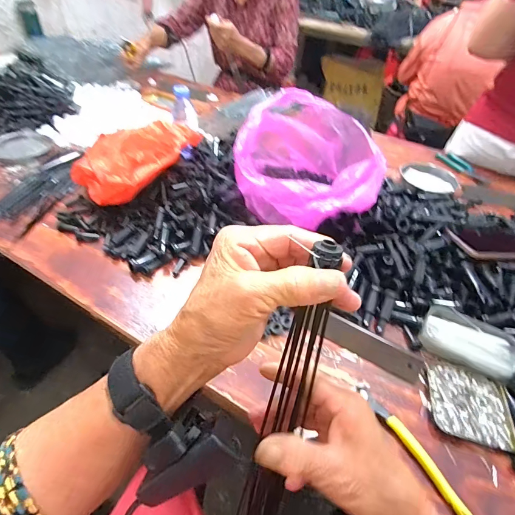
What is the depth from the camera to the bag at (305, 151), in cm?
62.4
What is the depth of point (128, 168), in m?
0.65
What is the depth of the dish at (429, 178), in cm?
80.4
